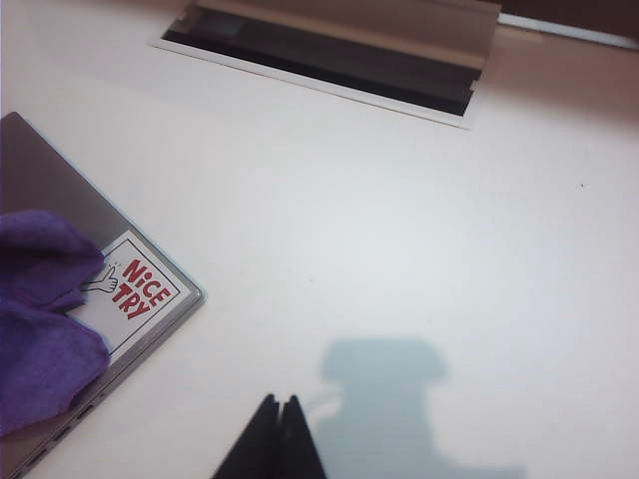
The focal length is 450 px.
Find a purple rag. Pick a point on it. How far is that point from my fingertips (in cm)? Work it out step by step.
Where the fingertips would meet: pixel (282, 414), depth ≈ 9.6 cm
Purple rag: pixel (52, 356), depth ≈ 34.7 cm
Forward = object depth − fingertip depth = 34.7 − 9.6 = 25.1 cm
Right of the fingertips ≈ -19.8 cm
Down from the fingertips ≈ 5.3 cm
Distance = √(forward² + right² + down²) = √(25.1² + (-19.8)² + 5.3²) = 32.4 cm
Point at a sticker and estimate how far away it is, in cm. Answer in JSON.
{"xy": [136, 289], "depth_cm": 37.6}
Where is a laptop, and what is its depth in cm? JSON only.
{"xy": [134, 323], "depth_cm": 36.2}
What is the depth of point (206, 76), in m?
0.512
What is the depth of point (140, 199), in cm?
44.3
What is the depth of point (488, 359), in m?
0.341
